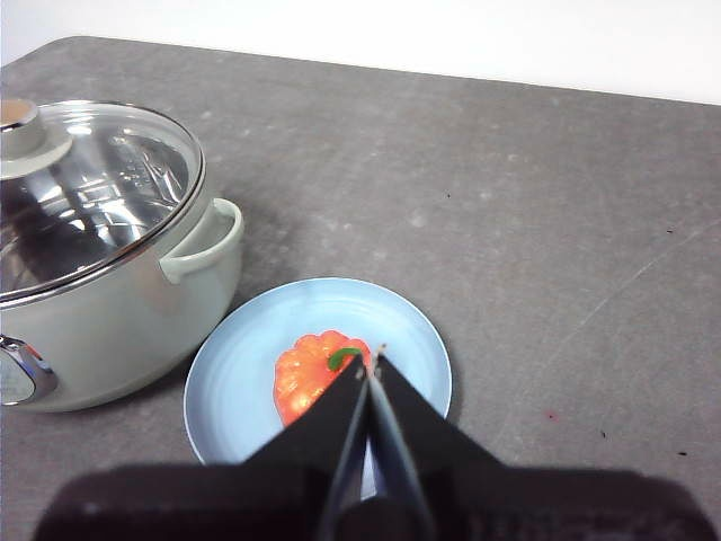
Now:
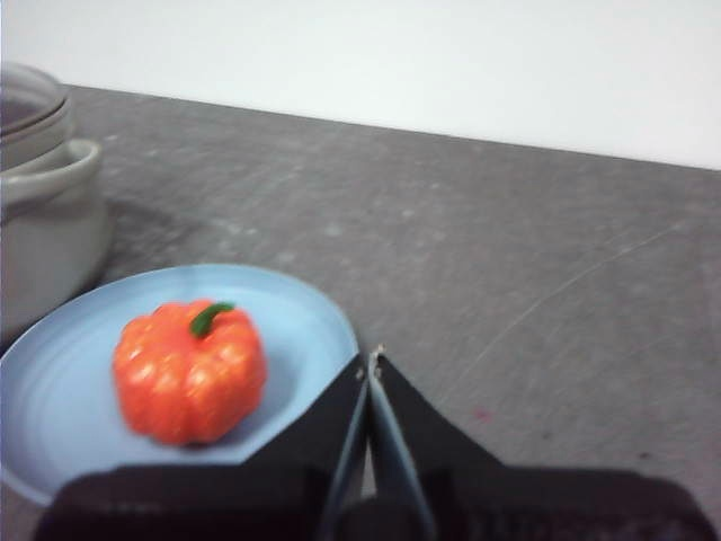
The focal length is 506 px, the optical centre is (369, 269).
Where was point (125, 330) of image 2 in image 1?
[280, 364]
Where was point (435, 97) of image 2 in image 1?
[512, 45]
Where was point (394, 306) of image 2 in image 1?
[477, 305]
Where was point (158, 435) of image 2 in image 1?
hidden
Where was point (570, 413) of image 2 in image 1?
[626, 413]
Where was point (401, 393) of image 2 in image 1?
on the gripper
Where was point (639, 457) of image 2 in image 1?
[678, 455]
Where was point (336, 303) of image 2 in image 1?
[426, 304]
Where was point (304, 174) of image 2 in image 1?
[386, 150]
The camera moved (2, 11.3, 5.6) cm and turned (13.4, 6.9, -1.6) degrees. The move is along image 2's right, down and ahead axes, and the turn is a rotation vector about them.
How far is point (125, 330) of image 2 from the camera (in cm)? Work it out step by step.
In image 1: (280, 364)
Lens distortion: small
Without the rotation = (280, 364) rotated by (-13.4, -6.9, 1.6) degrees = (201, 496)
Shift in y = 496 - 330 = 166 px
Pixels from centre = 496 - 269 = 227 px
Depth = (focal length * move down - pixels from centre * move ahead) / shift = (506 * 11.3 - 227 * 5.6) / 166 = (5717.8 - 1271.2) / 166 = 4446.6 / 166 = 26.8 cm
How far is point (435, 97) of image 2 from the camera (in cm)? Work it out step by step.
In image 1: (512, 45)
Lens distortion: small
Without the rotation = (512, 45) rotated by (-13.4, -6.9, 1.6) degrees = (444, 182)
Shift in y = 182 - 97 = 85 px
Pixels from centre = 182 - 269 = -87 px
Depth = (focal length * move down - pixels from centre * move ahead) / shift = (506 * 11.3 - (-87) * 5.6) / 85 = (5717.8 - (-487.2)) / 85 = 6205 / 85 = 73.0 cm
